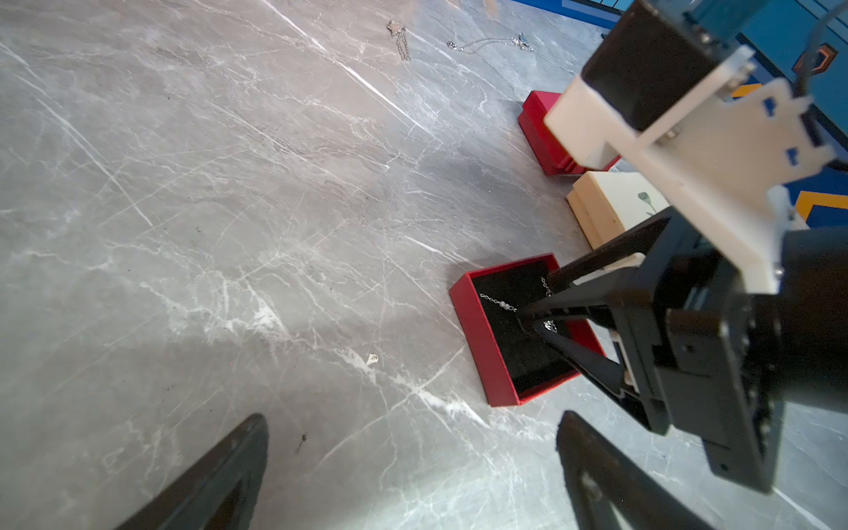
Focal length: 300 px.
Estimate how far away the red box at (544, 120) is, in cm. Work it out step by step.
Real size ≈ 9.2 cm
Opposite edges: (532, 91), (566, 174)
Size in the image = √((566 - 532)² + (174 - 91)²) = 90 px
Distance from the camera = focal length × real size / size in the image = 300 × 9.2 / 90 = 30.7 cm
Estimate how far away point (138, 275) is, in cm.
17.1
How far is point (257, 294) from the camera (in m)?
0.186
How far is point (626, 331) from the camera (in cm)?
11.5
